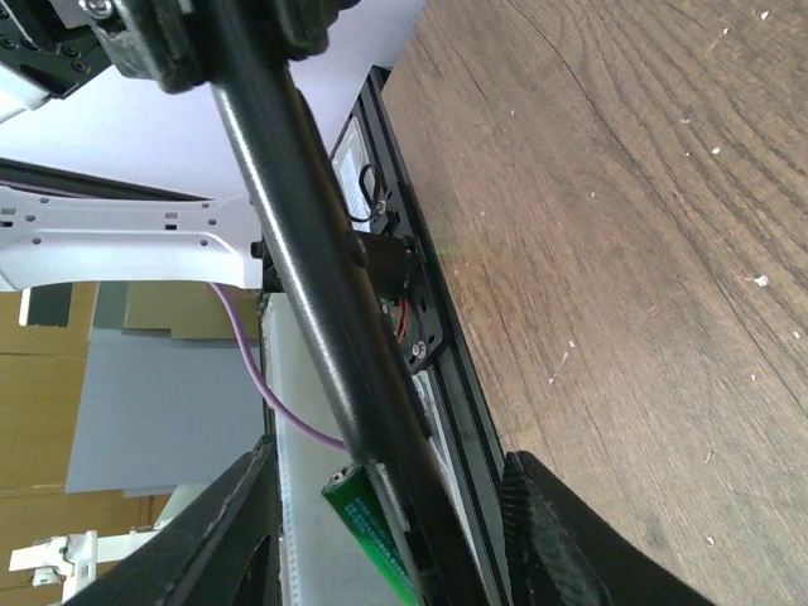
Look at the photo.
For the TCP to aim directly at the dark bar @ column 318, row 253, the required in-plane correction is 0.01 m to the left and 0.05 m up.
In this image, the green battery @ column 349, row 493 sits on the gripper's left.
